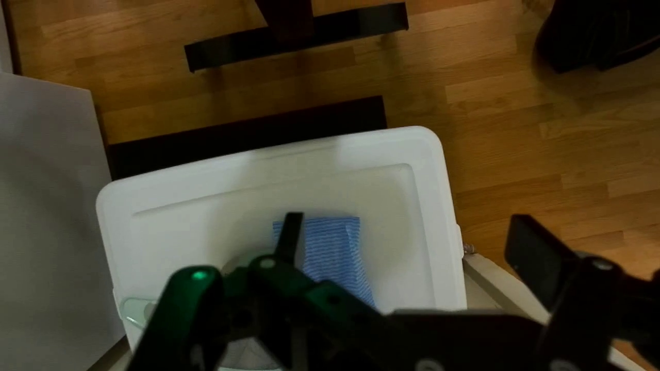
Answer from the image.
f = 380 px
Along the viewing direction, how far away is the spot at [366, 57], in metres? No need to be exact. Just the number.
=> 1.18
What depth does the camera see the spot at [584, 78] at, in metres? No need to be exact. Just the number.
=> 1.19
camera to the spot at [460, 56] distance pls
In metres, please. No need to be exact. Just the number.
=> 1.19
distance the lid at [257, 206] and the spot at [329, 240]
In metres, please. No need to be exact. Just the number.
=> 0.13
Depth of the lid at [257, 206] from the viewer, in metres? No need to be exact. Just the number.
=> 0.62
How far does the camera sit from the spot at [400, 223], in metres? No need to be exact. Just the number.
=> 0.62
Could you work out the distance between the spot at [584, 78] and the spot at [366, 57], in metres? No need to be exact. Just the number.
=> 0.69
